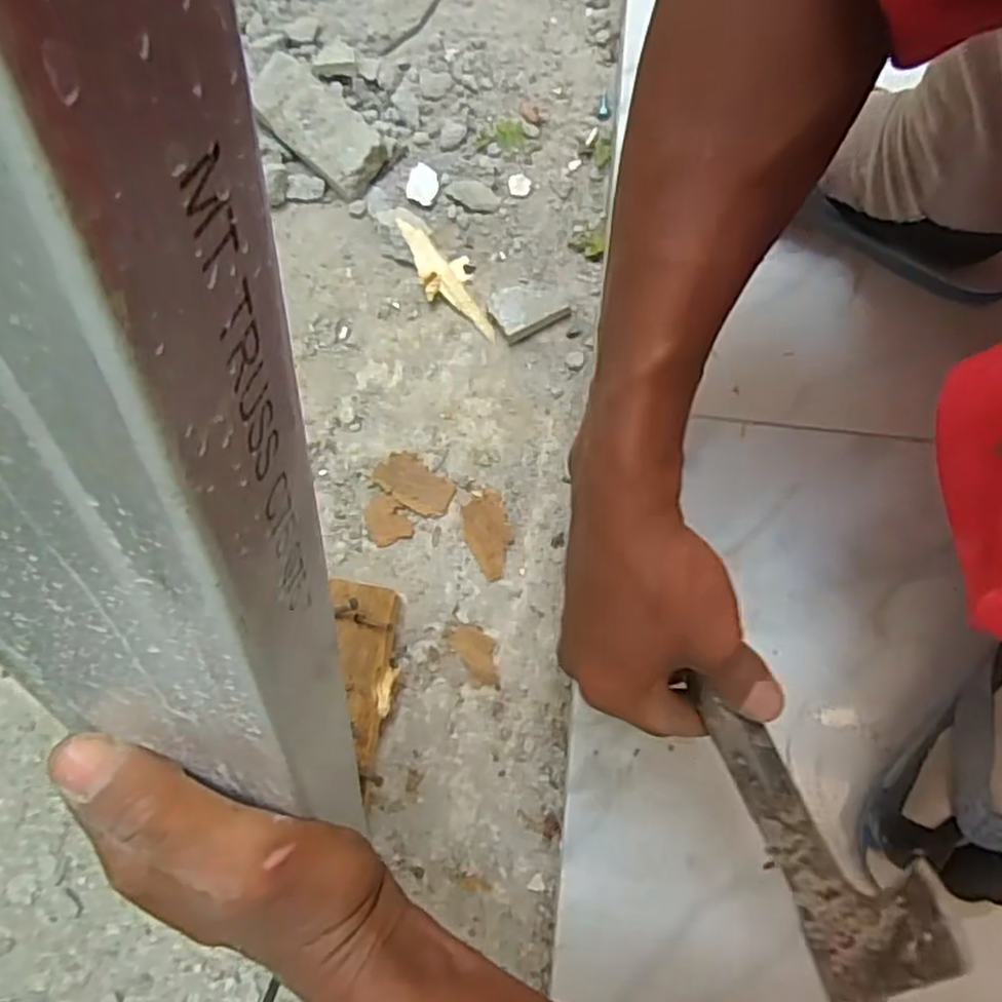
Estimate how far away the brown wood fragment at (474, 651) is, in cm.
43.0
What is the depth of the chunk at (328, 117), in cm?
48.1
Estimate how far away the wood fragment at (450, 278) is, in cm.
47.4
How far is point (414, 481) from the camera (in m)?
0.445
